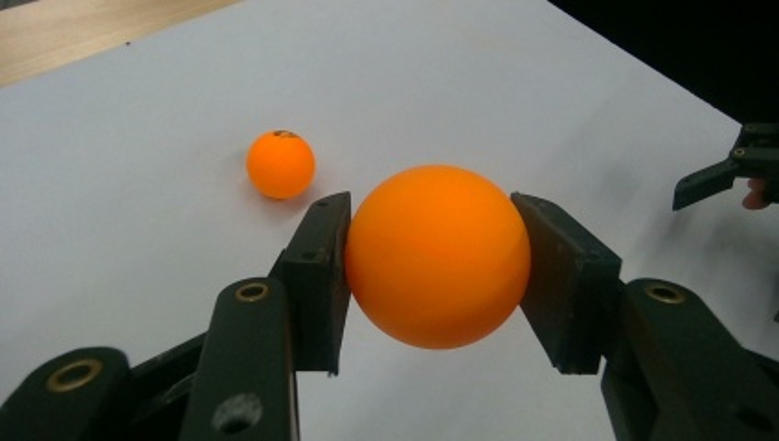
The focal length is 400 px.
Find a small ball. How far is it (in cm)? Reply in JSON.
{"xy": [280, 164], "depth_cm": 22.4}
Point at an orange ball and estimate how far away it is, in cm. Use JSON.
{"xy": [438, 254], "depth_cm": 7.8}
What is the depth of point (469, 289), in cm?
7.9
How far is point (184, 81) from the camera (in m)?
0.281
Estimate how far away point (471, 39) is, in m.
0.384
